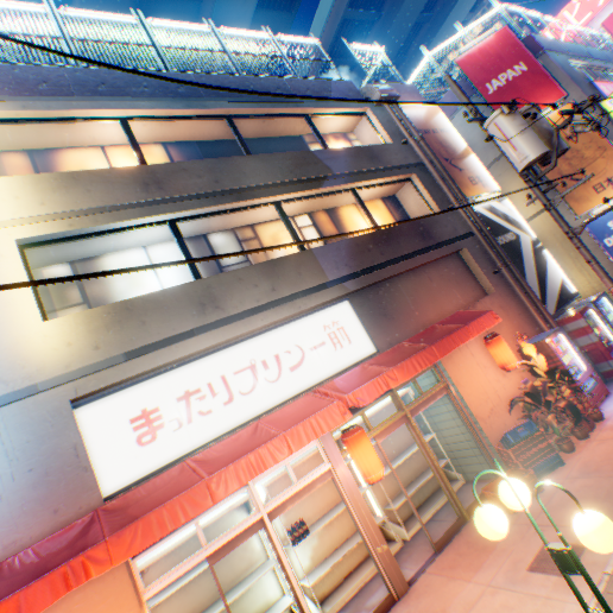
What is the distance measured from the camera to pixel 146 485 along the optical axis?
5.62 metres

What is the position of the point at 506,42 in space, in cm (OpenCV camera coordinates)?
(896, -1188, 1672)

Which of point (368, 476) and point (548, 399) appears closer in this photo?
point (368, 476)

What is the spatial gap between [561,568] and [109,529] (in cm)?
484

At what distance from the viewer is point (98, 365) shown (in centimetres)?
617

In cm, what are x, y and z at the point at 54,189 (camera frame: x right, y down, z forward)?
(-484, -225, 704)

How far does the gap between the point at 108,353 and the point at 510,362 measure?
8967 mm

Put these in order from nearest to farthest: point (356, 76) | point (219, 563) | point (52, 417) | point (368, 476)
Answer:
point (52, 417) → point (368, 476) → point (219, 563) → point (356, 76)

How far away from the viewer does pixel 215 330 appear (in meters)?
7.31

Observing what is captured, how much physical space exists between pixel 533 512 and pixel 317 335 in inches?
203

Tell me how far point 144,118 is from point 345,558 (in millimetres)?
11106

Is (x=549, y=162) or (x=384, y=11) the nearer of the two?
(x=549, y=162)

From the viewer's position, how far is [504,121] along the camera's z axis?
9698mm

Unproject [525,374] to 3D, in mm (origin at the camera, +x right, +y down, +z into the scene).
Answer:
(6028, 1852, 10777)

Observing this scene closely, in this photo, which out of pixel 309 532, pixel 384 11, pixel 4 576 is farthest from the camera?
pixel 384 11

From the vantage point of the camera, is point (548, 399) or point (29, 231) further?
point (548, 399)

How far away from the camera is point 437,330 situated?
9390mm

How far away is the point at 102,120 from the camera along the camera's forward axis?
8403 mm

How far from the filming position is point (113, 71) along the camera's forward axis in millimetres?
8911

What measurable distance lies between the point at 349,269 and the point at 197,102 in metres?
5.94

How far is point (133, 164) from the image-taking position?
9257 mm

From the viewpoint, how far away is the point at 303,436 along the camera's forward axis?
6.20 meters

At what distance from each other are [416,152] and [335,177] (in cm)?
393
